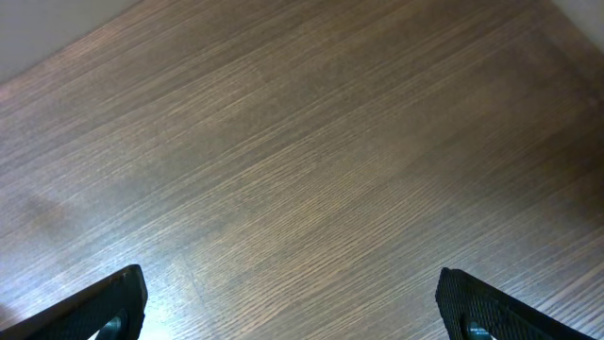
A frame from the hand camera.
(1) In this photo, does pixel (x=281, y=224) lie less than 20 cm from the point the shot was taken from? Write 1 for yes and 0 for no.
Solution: 0
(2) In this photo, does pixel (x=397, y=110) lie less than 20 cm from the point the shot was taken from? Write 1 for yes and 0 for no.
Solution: 0
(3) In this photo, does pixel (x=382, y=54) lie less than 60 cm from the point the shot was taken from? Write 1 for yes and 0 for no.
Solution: 1
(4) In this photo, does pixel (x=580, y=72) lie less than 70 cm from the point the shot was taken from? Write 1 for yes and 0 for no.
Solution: 1
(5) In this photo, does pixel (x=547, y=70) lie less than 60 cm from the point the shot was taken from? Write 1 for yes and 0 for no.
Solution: 1
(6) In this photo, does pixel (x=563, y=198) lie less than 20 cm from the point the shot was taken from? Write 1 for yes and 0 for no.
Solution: 0
